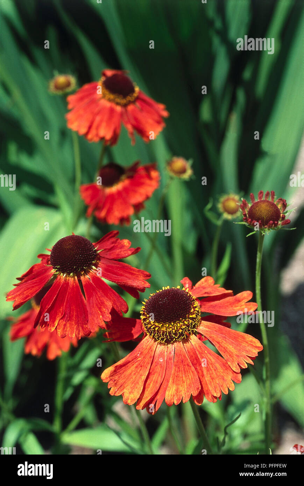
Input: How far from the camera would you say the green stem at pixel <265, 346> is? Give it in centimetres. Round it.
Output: approximately 22 cm
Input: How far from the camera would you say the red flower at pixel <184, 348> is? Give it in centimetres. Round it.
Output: approximately 22 cm
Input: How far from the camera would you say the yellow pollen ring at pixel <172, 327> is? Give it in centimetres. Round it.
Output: approximately 22 cm
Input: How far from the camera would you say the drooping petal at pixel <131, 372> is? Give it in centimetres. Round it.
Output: approximately 21 cm
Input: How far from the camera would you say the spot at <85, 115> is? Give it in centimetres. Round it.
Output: approximately 31 cm
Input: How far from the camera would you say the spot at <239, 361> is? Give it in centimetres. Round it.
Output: approximately 20 cm
